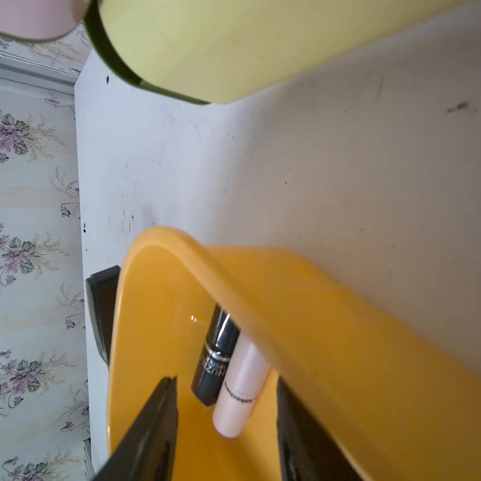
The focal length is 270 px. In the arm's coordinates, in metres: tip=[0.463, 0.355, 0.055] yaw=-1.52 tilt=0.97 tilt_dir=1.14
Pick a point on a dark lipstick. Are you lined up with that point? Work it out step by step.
Dark lipstick: pixel (215, 357)
Going straight down, the gripper lands at: (302, 354)
Offset right in the picture: about -0.040 m
Offset up in the picture: about -0.011 m
Picture right, in the arm's axes = (cos(yaw), sin(yaw)) = (cos(-1.52), sin(-1.52)) = (0.051, -0.999)
Picture up, in the arm's axes = (-sin(yaw), cos(yaw)) = (0.999, 0.051)
Move = offset right * picture right + offset up * picture up = -0.040 * (0.051, -0.999) + (-0.011) * (0.999, 0.051) = (-0.013, 0.039) m
New position = tip + move = (0.463, 0.355) + (-0.013, 0.039) = (0.450, 0.394) m
Distance to move = sqrt((-0.013)^2 + 0.039^2) = 0.041 m
Lined up (within 0.02 m)? 0.041 >= 0.02, so no
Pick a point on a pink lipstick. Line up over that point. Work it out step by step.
Pink lipstick: pixel (240, 387)
Going straight down, the gripper lands at: (302, 354)
Offset right in the picture: about -0.022 m
Offset up in the picture: about -0.019 m
Picture right, in the arm's axes = (cos(yaw), sin(yaw)) = (cos(-1.52), sin(-1.52)) = (0.051, -0.999)
Picture up, in the arm's axes = (-sin(yaw), cos(yaw)) = (0.999, 0.051)
Move = offset right * picture right + offset up * picture up = -0.022 * (0.051, -0.999) + (-0.019) * (0.999, 0.051) = (-0.020, 0.021) m
New position = tip + move = (0.463, 0.355) + (-0.020, 0.021) = (0.443, 0.376) m
Distance to move = sqrt((-0.020)^2 + 0.021^2) = 0.029 m
Lined up before the move (within 0.02 m)? 0.029 >= 0.02, so no
